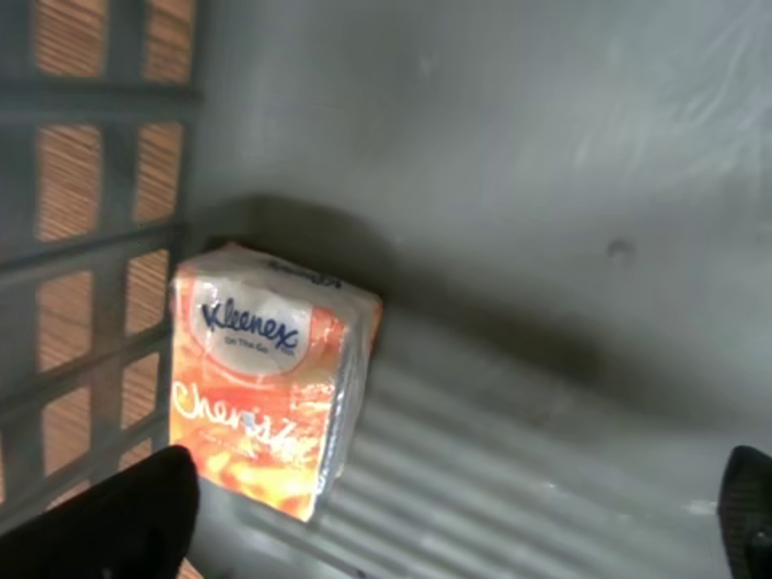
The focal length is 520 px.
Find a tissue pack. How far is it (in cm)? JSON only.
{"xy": [269, 378], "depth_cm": 14.3}
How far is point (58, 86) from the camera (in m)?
0.103
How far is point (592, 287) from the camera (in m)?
0.141
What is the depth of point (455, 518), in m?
0.182
